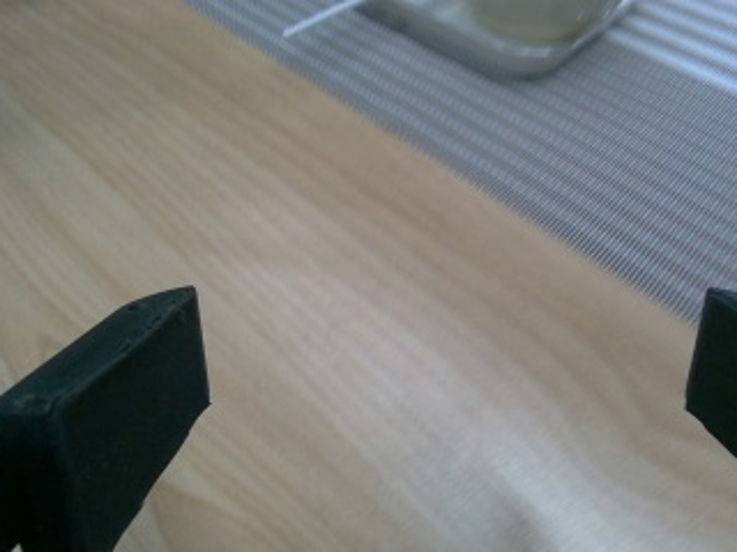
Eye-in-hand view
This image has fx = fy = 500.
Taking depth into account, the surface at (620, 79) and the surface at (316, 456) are 247 mm apart.
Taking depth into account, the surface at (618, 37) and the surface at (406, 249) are 203 mm apart.
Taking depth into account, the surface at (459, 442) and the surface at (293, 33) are 247 mm apart.
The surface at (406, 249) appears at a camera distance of 203 mm.
